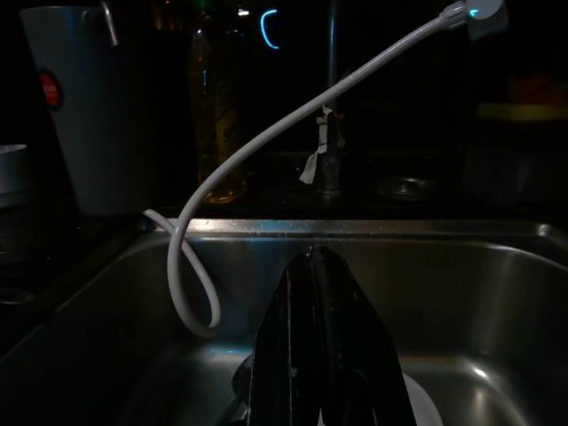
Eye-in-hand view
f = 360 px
In the real scene, the point at 549,234 and the point at 255,375 are separated by 47.1 cm, point to point.
The scene depth at the point at 502,170 is 44.4 cm.
Measured in 3D, the distance from the point at 36,334 to the point at 162,366 is 19.9 cm.
Between the point at 255,375 and the point at 36,334, the one more in the foreground is the point at 255,375.
